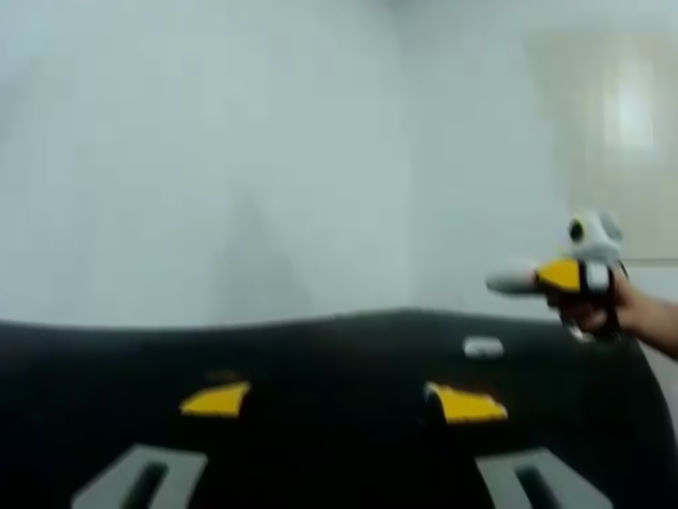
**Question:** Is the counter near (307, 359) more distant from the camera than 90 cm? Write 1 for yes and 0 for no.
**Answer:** 0

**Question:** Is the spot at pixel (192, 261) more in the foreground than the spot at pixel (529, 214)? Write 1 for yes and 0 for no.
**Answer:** 1

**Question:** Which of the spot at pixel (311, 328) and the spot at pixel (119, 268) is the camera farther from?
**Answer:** spot at pixel (311, 328)

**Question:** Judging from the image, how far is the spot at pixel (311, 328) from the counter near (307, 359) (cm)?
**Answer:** 20.5

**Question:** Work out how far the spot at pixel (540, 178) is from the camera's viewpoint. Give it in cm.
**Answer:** 56.5

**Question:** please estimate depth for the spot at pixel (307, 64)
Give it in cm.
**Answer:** 61.6

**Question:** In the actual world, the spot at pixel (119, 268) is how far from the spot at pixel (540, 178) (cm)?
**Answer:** 94.0

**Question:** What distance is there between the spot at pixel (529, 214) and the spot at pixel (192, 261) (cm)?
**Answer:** 77.1

